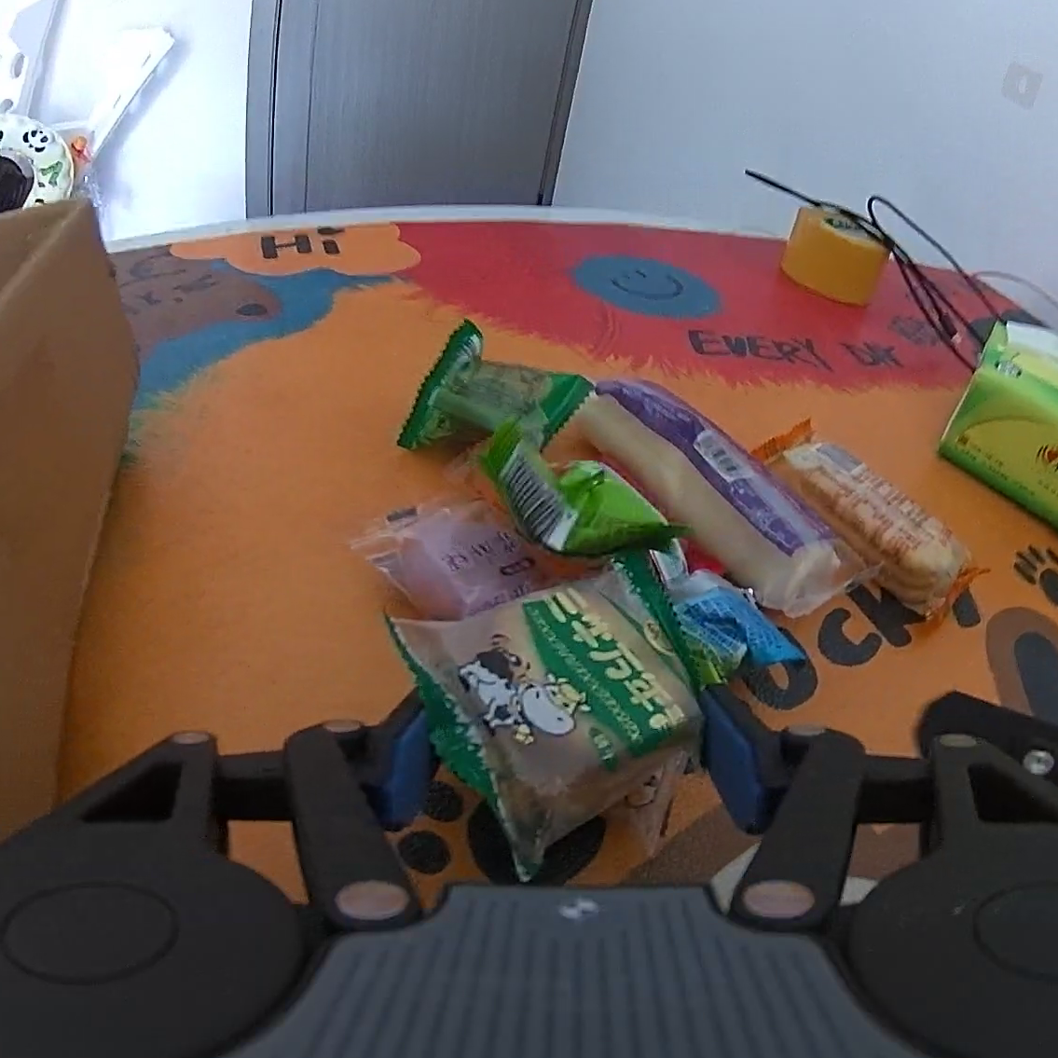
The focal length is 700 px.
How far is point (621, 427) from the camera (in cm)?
25.5
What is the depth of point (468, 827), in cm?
16.4
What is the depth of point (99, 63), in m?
1.066
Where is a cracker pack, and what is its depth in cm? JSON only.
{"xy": [873, 515], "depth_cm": 25.0}
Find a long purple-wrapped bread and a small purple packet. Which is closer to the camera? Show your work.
Long purple-wrapped bread: pixel (715, 497), depth ≈ 23.1 cm
Small purple packet: pixel (463, 553), depth ≈ 19.5 cm
Depths: 19.5 < 23.1
Closer: small purple packet
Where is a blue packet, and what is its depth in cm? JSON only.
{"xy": [724, 627], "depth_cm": 19.1}
